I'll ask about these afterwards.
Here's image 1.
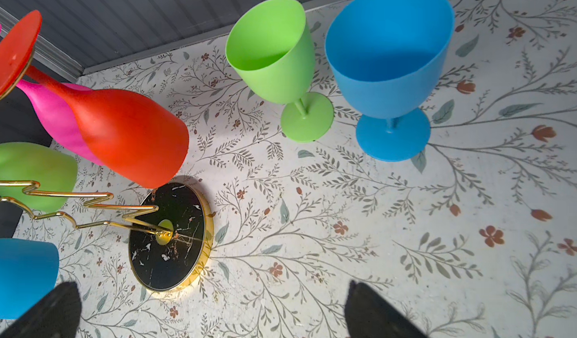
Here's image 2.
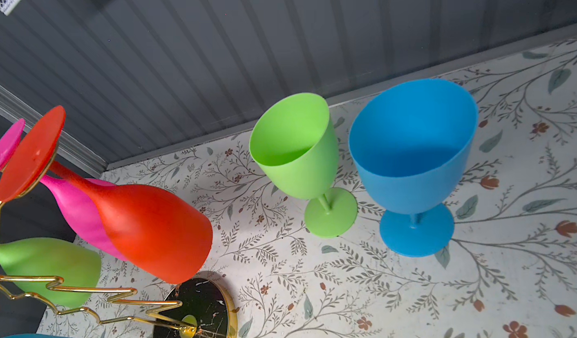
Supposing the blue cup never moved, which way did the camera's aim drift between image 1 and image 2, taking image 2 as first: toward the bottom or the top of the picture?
The bottom.
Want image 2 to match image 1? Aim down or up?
Down.
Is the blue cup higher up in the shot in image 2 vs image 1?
No.
